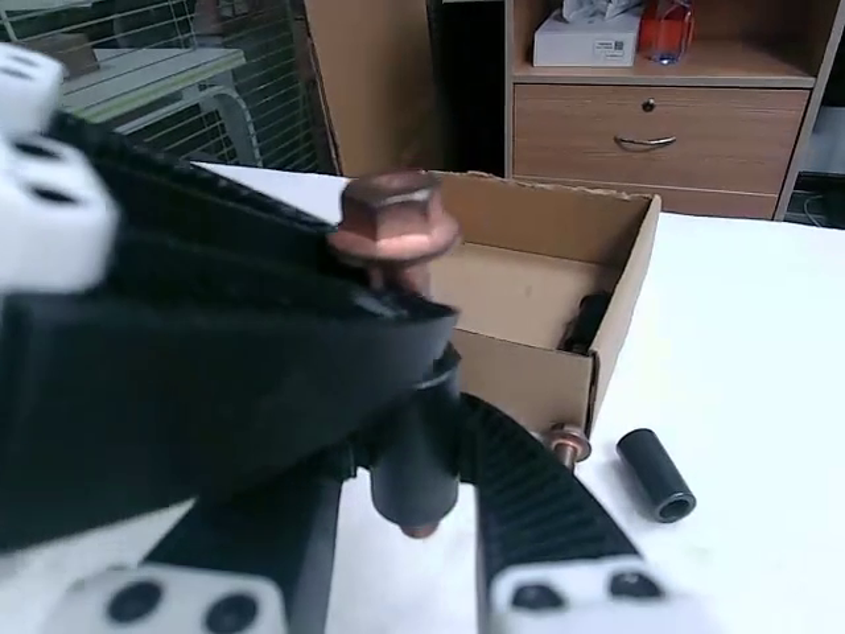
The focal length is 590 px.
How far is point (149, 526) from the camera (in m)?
0.25
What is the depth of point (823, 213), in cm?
179.8
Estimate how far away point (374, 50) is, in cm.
120.8
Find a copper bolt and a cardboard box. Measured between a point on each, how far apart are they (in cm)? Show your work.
Copper bolt: pixel (568, 441), depth ≈ 25.2 cm
Cardboard box: pixel (544, 245), depth ≈ 39.1 cm
Offset across the image ≈ 10.2 cm
Depth offset = 39.1 − 25.2 = 13.9 cm
Distance = √(offset across the image² + depth offset²) = √(10.2² + 13.9²) = 17.2 cm
